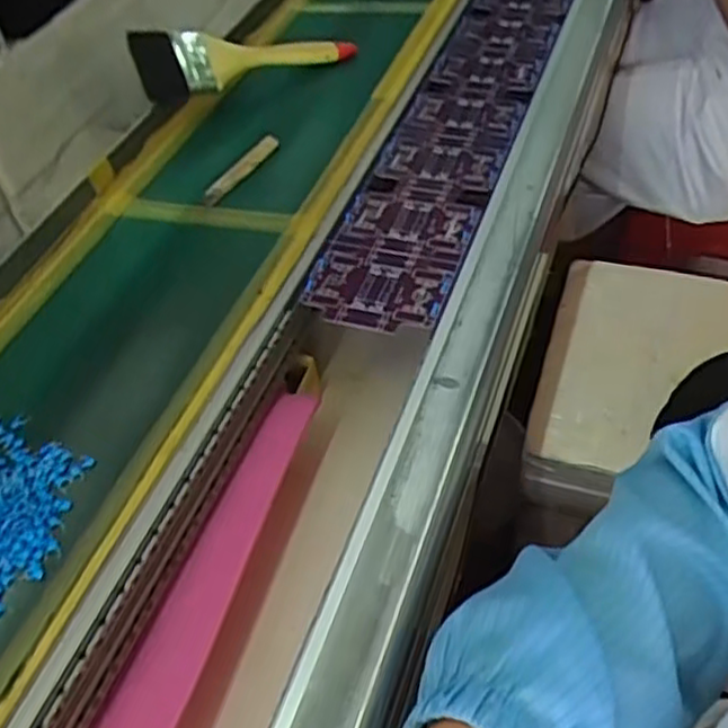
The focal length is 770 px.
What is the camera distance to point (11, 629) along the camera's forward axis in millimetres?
423

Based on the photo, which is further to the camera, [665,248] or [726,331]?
[665,248]

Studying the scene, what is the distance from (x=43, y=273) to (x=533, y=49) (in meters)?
0.66

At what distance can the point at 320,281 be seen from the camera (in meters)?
0.62

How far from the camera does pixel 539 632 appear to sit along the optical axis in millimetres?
305

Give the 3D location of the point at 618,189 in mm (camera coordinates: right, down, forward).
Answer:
(412, -282, 1255)

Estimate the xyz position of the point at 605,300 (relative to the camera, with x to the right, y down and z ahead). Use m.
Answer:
(0.271, -0.071, 0.867)

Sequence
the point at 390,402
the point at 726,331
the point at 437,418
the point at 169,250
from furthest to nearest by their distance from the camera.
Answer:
the point at 726,331, the point at 169,250, the point at 390,402, the point at 437,418

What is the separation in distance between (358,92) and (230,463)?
0.61 m

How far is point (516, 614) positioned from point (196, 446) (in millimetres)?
262

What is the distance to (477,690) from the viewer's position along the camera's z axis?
29.1 centimetres

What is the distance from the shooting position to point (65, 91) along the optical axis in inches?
35.47

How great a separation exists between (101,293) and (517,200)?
0.41 metres

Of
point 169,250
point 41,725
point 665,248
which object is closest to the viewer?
point 41,725

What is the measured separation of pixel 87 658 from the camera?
0.42 m

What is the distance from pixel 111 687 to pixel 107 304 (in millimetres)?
411

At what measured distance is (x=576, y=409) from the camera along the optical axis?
0.77 metres

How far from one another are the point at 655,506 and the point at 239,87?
73.8 centimetres

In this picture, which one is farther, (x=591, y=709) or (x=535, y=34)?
(x=535, y=34)

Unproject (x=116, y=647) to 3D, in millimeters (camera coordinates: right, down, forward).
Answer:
(-142, 163, 445)

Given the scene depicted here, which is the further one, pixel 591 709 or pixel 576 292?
pixel 576 292

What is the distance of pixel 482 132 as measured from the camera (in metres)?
0.79

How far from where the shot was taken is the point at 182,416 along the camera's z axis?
0.52 metres
